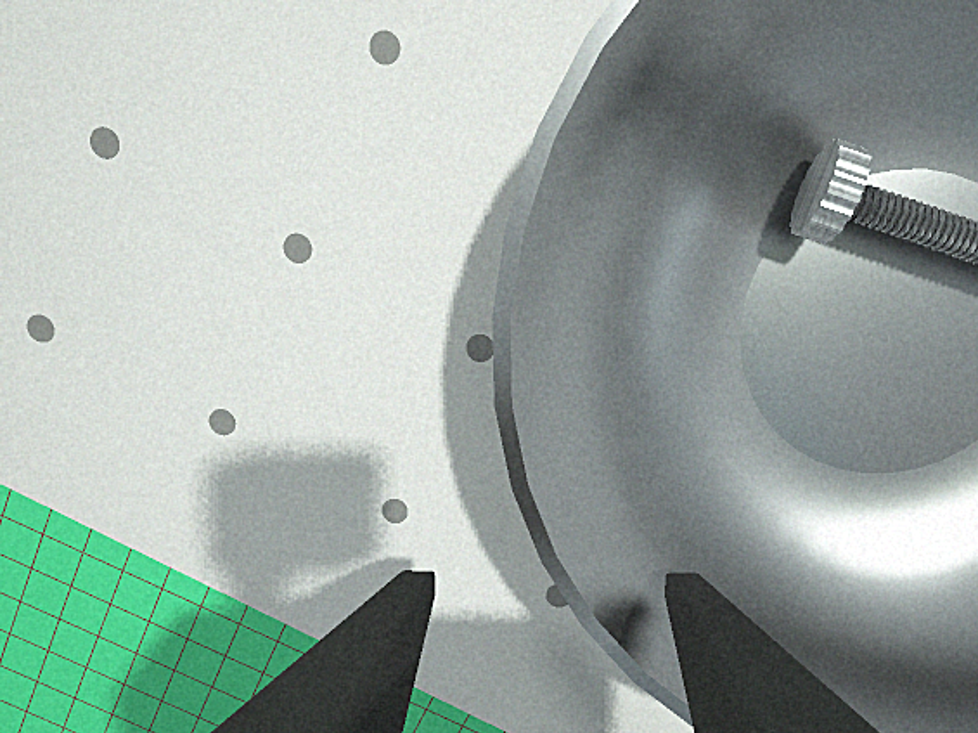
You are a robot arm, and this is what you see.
- State the lateral offset of the bowl at <831, 373> with respect to the gripper tips.
- About 65 mm to the right, I think.
- Determine the displacement, expressed in the gripper frame, that brings the fingertips to the bolt at <911, 219>.
- Shift 71 mm to the right, 72 mm up and 14 mm forward.
- What translation, sideways and vertical only, points the jaws at the point at <430, 122>?
- 26 mm to the left and 93 mm up to line up with the point at <430, 122>.
